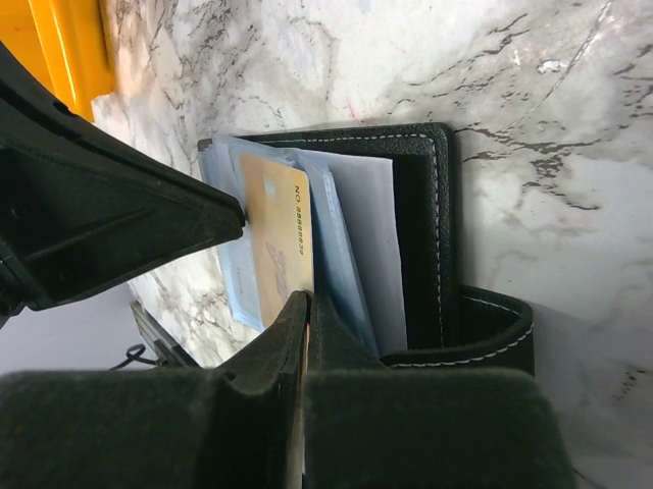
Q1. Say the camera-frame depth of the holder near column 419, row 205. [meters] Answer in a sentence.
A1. The holder near column 419, row 205 is at a depth of 0.100 m.

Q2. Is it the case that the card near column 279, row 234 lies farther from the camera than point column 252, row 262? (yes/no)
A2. no

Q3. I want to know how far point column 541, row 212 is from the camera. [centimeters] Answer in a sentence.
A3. Seen from the camera, point column 541, row 212 lies at a depth of 8.1 cm.

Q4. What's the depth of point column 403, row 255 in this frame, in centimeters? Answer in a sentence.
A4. Relative to the camera, point column 403, row 255 sits at a depth of 10.7 cm.

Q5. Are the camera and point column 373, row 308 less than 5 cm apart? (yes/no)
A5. no

